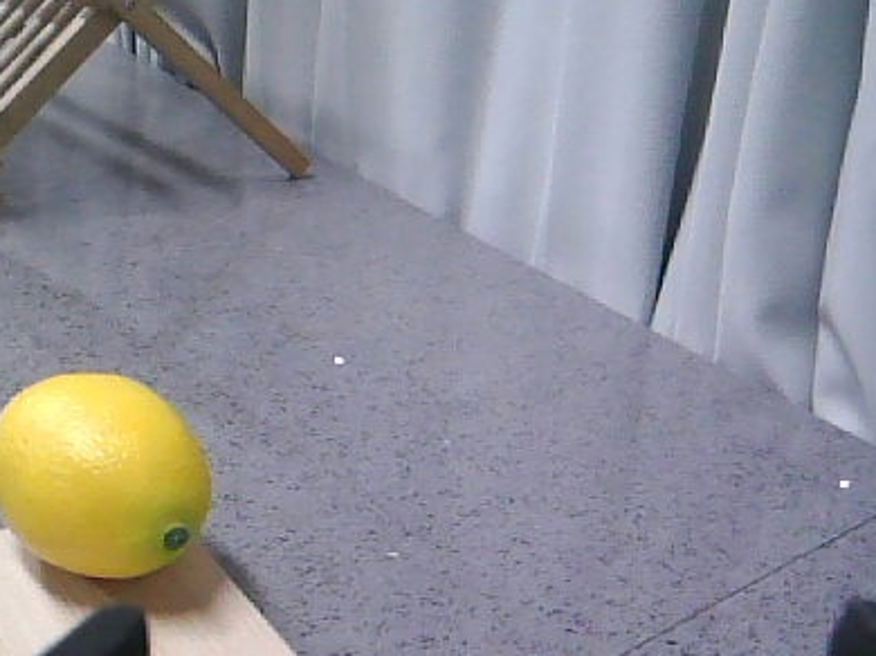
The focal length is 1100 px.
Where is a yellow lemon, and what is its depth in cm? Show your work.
Location: (97, 470)
Endpoints: (18, 395), (179, 555)
Apparent size = sqrt((179 - 18)^2 + (555 - 395)^2) = 227 px
Actual size: about 7.7 cm
Distance from the camera = focal length * actual size / apparent size = 1100 * 7.7 / 227 = 37.3 cm
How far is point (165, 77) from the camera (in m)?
1.062
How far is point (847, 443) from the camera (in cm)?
57.4
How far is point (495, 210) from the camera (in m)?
0.773
